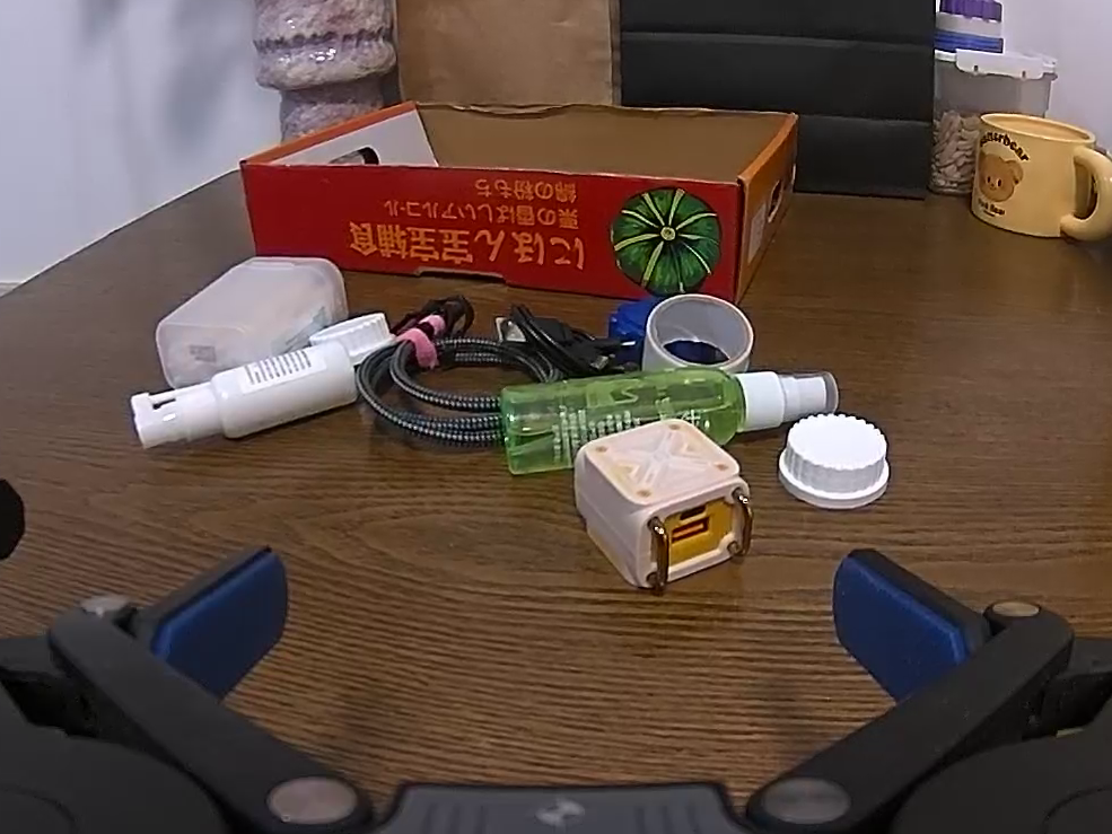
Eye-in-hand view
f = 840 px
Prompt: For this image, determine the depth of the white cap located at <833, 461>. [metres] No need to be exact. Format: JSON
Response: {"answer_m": 0.28}

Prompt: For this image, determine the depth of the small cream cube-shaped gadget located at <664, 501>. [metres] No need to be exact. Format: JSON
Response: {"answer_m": 0.24}

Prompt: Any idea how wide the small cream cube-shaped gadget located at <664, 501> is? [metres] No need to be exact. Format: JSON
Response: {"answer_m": 0.05}

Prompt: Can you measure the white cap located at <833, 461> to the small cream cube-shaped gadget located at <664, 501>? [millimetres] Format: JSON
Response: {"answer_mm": 78}

